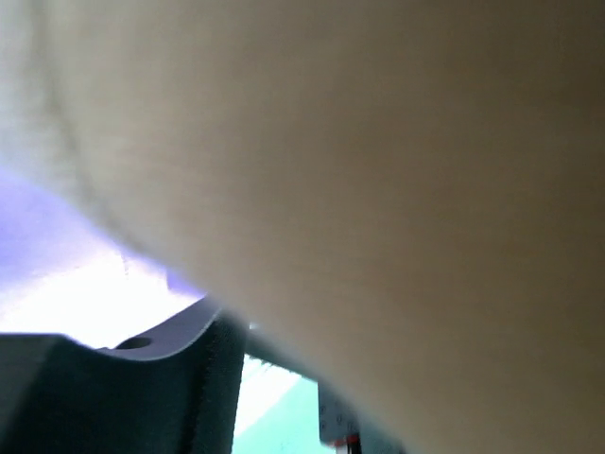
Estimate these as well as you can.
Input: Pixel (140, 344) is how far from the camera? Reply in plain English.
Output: The camera is separated from pixel (140, 344) by 7.4 cm.
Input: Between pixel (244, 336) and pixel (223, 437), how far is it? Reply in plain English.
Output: Between pixel (223, 437) and pixel (244, 336), the distance is 3.3 cm.
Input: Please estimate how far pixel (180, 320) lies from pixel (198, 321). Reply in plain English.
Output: Straight-line distance, pixel (180, 320) to pixel (198, 321): 0.5 cm.
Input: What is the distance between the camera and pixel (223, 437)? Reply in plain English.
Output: The z-distance from the camera to pixel (223, 437) is 9.3 cm.
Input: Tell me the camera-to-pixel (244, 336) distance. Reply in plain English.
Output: From the viewpoint of this photo, pixel (244, 336) is 12.0 cm away.
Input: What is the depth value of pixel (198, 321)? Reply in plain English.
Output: In camera coordinates, pixel (198, 321) has a depth of 9.0 cm.
